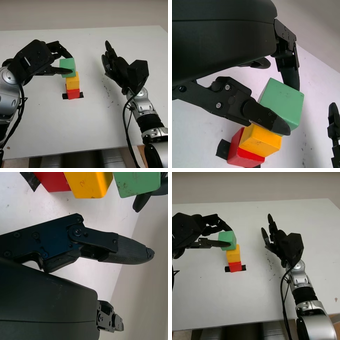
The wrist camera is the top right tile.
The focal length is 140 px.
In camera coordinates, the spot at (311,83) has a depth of 43.8 cm.
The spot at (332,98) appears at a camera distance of 44.9 cm.
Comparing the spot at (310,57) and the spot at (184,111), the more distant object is the spot at (310,57).
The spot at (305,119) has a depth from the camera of 35.1 cm.
